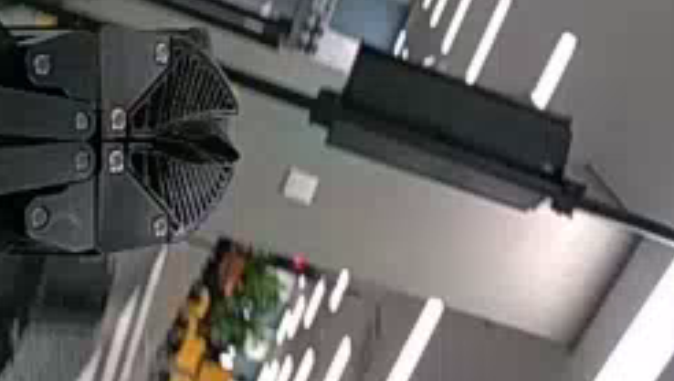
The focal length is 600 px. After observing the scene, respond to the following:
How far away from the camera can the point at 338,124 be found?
64.89 inches

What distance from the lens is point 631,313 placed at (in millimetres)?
2449

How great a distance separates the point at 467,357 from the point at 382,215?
1997 millimetres

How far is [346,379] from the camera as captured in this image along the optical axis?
700.7cm

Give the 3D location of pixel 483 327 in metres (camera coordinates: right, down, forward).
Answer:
(0.988, 0.916, 3.956)

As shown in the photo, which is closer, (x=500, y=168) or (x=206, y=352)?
(x=500, y=168)

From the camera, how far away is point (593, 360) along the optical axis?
8.651ft

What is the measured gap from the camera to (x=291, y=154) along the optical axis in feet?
8.074

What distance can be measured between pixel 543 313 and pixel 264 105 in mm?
1563

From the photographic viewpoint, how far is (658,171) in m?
2.548

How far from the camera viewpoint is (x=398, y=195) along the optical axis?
8.212 ft

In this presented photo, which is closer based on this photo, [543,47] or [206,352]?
[543,47]

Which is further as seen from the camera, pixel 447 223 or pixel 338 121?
pixel 447 223

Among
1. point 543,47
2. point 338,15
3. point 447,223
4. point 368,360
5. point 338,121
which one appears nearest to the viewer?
point 338,121

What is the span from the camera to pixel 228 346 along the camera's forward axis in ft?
31.055

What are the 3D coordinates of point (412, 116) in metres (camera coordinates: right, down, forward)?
(0.219, -0.213, 1.682)

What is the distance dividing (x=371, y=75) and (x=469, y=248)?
1179mm

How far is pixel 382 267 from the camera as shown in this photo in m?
2.637

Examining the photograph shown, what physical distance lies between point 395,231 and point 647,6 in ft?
6.497

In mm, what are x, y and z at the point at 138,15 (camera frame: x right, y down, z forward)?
(-793, -714, 2471)

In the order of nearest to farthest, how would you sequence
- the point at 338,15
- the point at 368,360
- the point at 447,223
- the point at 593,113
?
1. the point at 447,223
2. the point at 593,113
3. the point at 368,360
4. the point at 338,15

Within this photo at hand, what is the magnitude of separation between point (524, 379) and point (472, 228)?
1.188 meters

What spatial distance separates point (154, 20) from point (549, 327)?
2.195 meters
